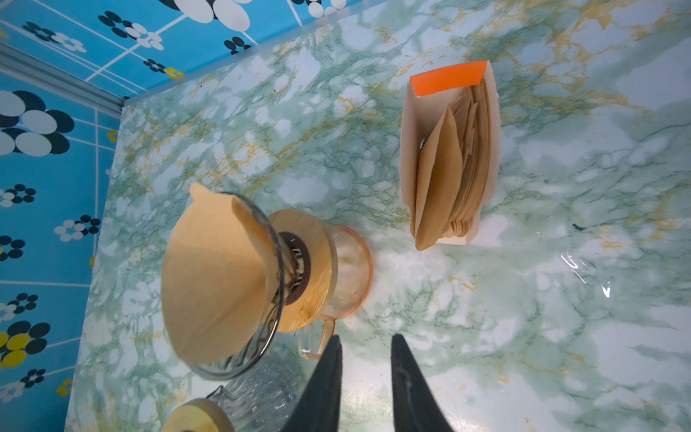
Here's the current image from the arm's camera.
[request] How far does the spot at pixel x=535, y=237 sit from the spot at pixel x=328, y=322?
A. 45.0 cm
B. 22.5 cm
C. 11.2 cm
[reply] B.
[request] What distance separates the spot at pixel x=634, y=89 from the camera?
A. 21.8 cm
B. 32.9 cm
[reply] A.
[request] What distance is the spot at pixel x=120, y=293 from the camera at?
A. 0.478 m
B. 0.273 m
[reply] A.
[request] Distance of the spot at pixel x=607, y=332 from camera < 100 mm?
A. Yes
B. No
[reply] B.
